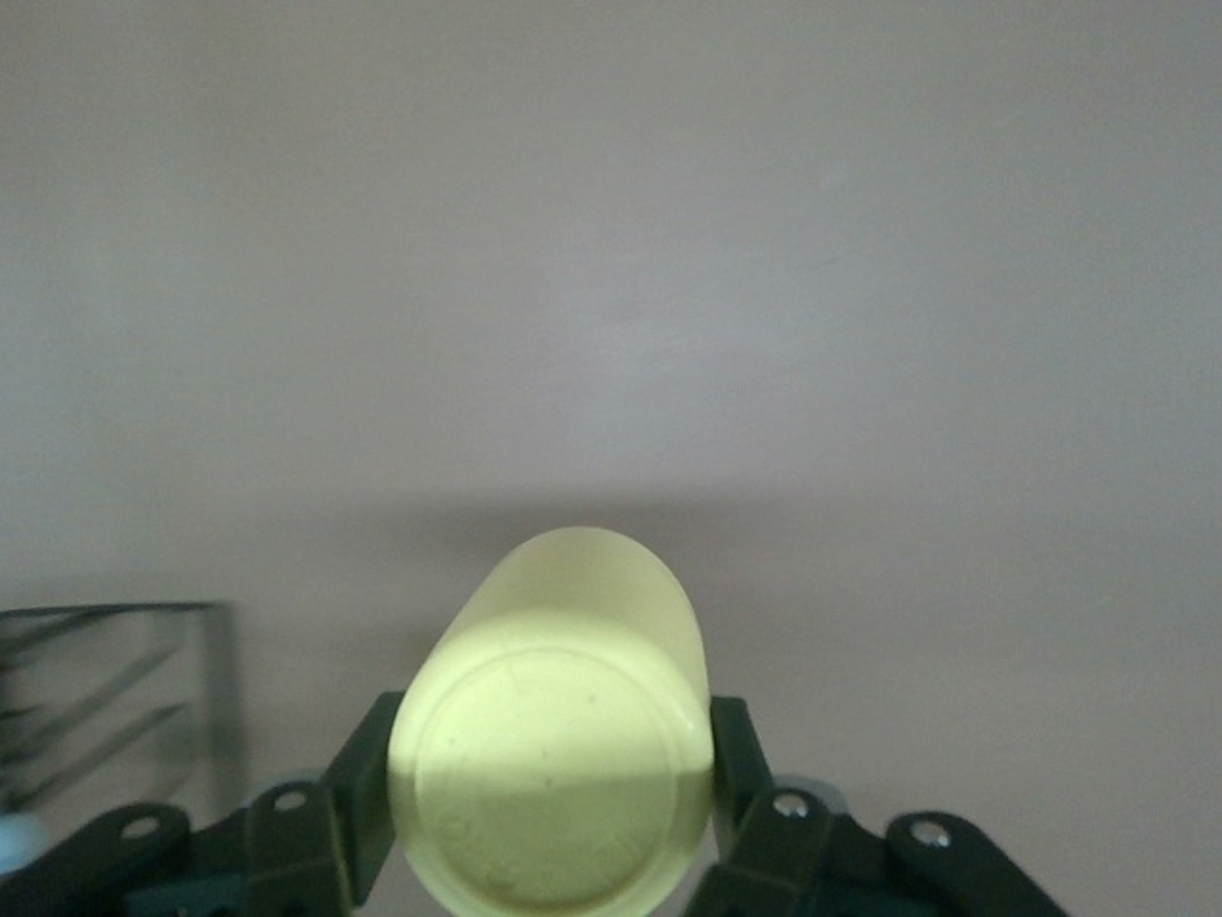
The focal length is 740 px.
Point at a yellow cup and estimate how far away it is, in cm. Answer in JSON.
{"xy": [548, 759], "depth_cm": 12.3}
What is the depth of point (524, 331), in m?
0.383
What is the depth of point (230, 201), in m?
0.381
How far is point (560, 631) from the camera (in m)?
0.124
